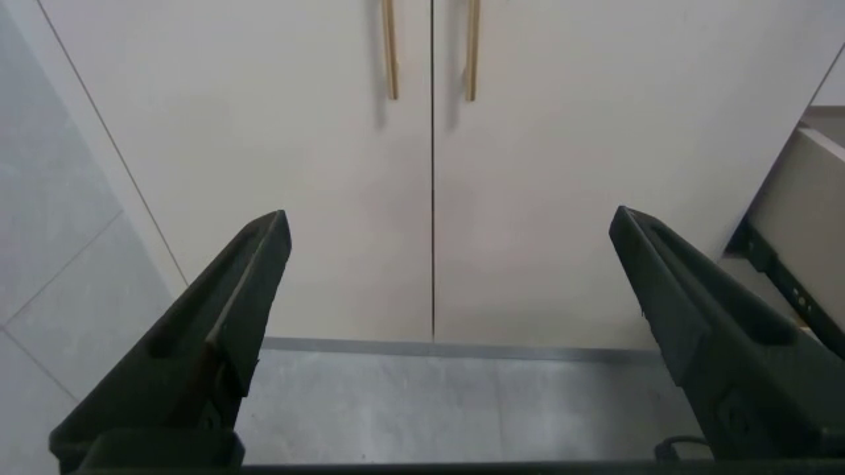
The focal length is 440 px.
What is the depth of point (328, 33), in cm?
45.8
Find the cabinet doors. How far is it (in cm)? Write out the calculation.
Location: (528, 197)
Edge pixels: (435, 174), (766, 174)
Apparent span = 766 − 435 = 331 px
True span ≈ 41.4 cm
Depth = focal length × true span / apparent span = 440 × 41.4 / 331 = 55.0 cm
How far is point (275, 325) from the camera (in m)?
0.78
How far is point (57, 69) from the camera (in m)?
0.50
